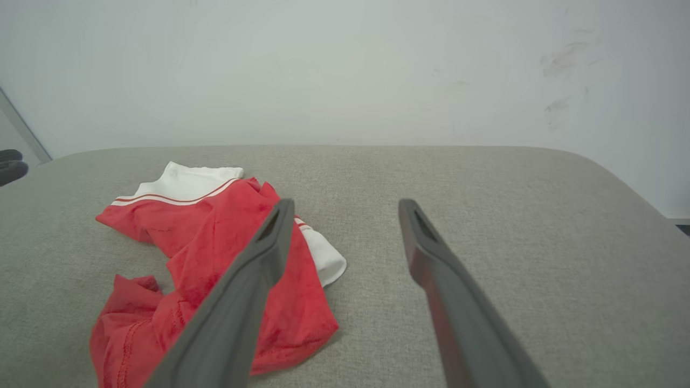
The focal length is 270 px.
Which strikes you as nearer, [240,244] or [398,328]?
[240,244]

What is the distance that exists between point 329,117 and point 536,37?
43.6 cm

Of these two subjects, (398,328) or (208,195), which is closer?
(398,328)

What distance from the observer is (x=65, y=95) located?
68.3 cm

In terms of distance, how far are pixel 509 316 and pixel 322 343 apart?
150 millimetres

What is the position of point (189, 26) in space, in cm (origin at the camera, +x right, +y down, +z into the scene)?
(-32.7, -35.0, 54.7)

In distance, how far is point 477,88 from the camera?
1.783 ft

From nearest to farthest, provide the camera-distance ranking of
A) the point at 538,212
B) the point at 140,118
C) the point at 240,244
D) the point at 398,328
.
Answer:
the point at 240,244, the point at 398,328, the point at 538,212, the point at 140,118

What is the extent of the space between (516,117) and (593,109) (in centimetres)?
15.4

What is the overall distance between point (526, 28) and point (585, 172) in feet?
0.96

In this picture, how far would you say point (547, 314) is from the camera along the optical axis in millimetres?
205

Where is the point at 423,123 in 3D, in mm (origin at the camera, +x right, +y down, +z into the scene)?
(184, -154, 599)

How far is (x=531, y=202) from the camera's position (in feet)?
1.03

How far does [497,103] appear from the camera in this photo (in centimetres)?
55.4

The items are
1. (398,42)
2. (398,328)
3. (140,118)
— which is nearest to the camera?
(398,328)

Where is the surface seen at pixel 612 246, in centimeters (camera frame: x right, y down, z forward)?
(27.5, 5.8, 25.5)

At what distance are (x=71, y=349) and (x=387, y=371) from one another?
0.26 metres

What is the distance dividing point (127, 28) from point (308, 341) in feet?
2.49

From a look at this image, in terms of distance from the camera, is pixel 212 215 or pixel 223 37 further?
pixel 223 37

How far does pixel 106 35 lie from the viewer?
22.80 inches

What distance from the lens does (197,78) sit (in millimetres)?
611

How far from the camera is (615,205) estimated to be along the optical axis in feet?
1.02

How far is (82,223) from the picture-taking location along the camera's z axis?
12.90 inches
